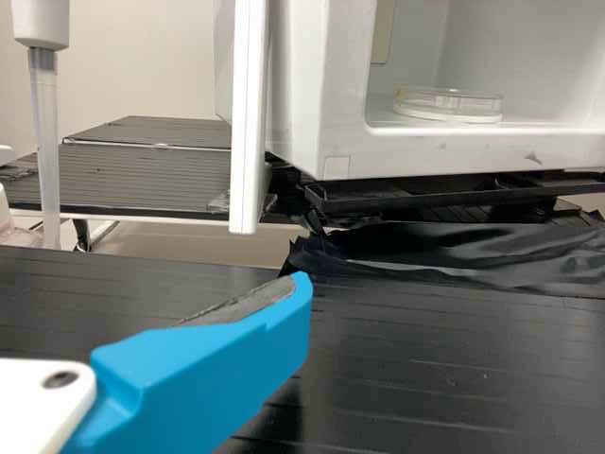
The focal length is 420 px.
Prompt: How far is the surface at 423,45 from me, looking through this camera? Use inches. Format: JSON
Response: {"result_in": 21.9}

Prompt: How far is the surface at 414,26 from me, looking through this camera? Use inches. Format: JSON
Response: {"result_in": 21.5}

